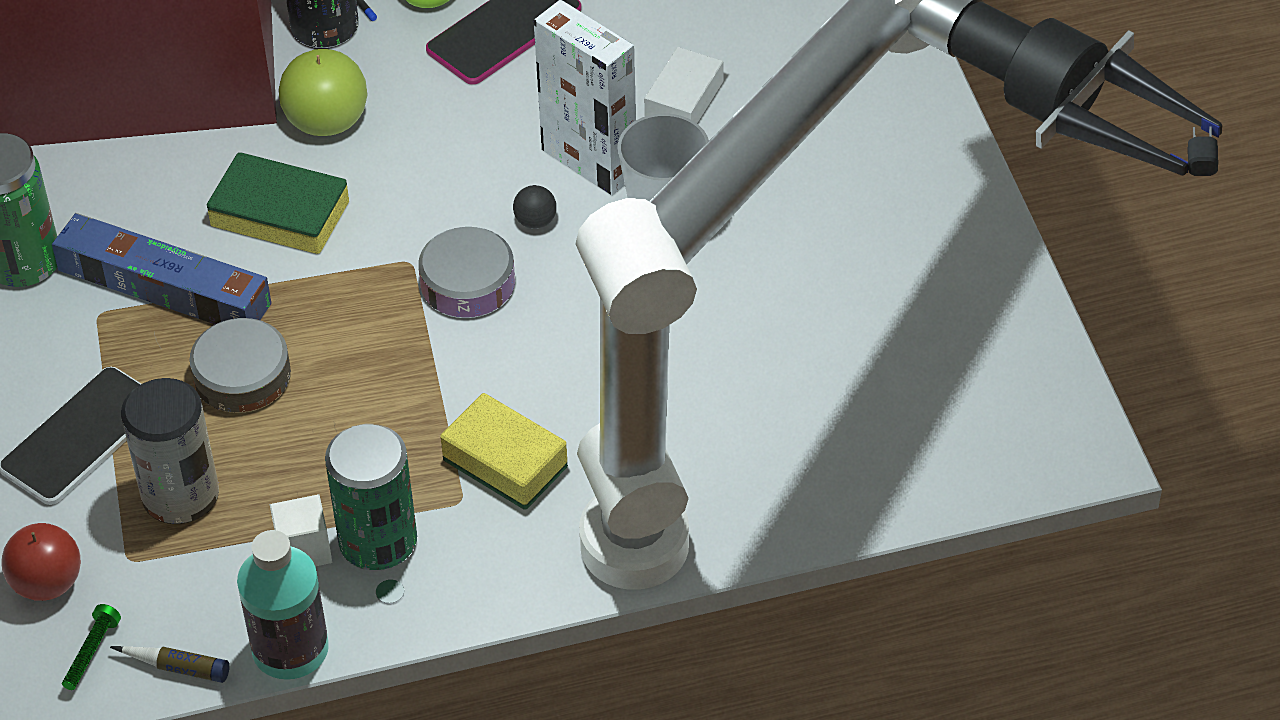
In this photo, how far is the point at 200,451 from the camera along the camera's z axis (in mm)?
2486

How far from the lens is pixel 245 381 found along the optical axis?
102.04 inches

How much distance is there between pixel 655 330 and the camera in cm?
224.8

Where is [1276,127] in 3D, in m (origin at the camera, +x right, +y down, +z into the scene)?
(0.816, -0.298, 3.860)

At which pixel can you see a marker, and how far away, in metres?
(180, 662), 2.431 metres

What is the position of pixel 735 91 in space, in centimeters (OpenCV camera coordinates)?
(9.0, -25.4, 285.1)

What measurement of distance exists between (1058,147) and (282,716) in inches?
49.45

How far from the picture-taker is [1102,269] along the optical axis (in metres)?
3.712

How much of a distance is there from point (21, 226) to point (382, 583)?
1.552ft

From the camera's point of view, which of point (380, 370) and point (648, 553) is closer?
point (648, 553)

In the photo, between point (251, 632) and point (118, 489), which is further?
point (118, 489)

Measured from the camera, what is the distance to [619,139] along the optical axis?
2.673m

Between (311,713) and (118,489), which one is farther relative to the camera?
(311,713)

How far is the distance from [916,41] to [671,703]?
1051 millimetres

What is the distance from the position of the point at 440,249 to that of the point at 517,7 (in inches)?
13.45

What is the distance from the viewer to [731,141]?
2.319 metres

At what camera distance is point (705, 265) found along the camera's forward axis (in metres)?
2.713

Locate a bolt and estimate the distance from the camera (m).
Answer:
(91, 643), 2.446 m

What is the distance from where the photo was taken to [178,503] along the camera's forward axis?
2513 mm
